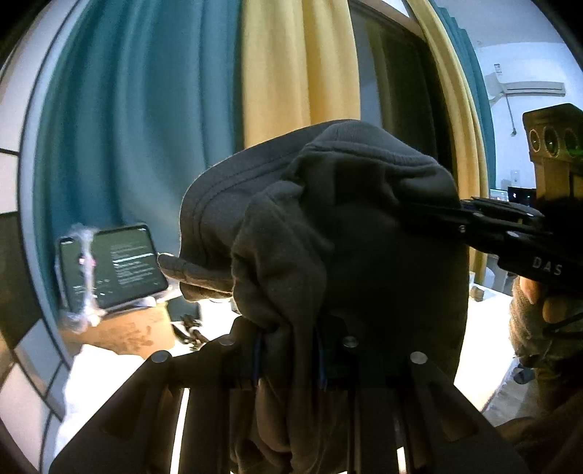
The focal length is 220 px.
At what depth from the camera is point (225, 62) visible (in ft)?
1.31

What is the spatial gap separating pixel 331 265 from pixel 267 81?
1.816ft

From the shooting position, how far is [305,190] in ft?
0.34

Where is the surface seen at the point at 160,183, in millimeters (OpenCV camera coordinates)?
(-289, -128, 431)

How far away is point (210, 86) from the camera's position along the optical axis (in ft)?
1.31

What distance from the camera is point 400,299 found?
4.34 inches

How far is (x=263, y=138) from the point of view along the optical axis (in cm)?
51.1

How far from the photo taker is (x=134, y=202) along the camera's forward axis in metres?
0.42

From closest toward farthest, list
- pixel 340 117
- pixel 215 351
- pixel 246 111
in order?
pixel 215 351, pixel 246 111, pixel 340 117

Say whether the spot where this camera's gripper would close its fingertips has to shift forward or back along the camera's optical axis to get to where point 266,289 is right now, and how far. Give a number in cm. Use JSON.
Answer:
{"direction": "back", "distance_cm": 4.3}

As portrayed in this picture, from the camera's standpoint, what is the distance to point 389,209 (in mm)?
112

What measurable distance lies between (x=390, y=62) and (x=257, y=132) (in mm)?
1146

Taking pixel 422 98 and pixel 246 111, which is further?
pixel 422 98

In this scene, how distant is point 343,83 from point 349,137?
581 mm

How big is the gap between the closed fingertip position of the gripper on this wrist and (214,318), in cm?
47.4

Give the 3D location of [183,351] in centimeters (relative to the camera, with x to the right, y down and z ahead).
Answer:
(-24.2, 24.9, 42.3)

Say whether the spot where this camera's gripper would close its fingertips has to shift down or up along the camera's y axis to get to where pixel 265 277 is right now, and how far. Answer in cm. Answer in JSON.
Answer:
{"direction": "up", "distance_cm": 2.0}

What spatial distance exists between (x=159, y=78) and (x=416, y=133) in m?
1.25

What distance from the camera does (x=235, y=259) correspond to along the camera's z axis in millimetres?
95

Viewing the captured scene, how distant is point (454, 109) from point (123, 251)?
1343mm

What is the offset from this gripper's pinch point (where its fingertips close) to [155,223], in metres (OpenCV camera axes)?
(-0.310, -0.075, 0.321)

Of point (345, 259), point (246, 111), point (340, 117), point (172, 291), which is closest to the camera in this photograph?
point (345, 259)

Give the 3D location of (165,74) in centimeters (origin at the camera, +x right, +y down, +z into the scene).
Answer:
(-28.1, -37.8, 34.4)

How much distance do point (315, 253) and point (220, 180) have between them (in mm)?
63

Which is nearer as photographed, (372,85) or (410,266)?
(410,266)

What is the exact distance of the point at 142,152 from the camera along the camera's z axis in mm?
392
